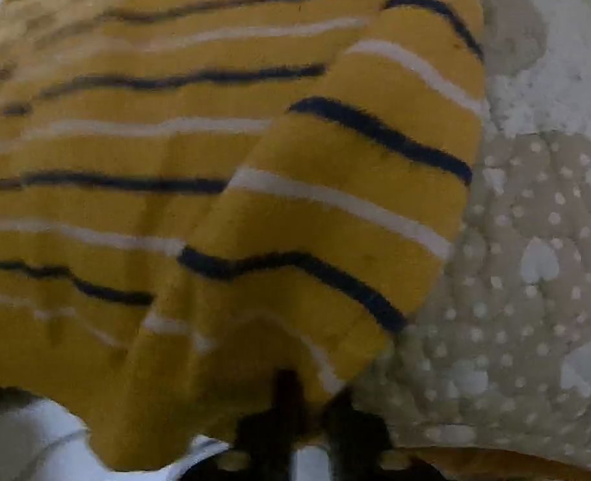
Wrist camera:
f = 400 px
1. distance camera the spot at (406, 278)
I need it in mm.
It's 105 mm away.
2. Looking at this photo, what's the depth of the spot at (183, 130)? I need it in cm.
The depth is 13.0 cm.
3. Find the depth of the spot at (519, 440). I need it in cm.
Close to 10.5 cm.
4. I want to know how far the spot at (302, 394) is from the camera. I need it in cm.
11.0 cm or so.
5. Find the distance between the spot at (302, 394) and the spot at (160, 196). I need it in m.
They're about 0.079 m apart.
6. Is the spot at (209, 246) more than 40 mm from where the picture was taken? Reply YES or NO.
YES
